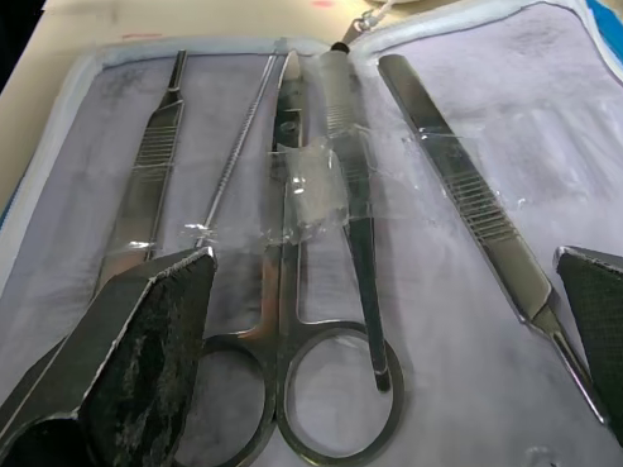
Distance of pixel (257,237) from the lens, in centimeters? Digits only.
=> 11.2
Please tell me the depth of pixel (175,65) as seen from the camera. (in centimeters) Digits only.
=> 15.5
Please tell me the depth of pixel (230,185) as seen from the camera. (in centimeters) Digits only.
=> 12.3
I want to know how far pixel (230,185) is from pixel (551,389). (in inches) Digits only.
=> 3.3
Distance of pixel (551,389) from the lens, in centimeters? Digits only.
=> 8.7
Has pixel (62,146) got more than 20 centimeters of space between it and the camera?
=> no
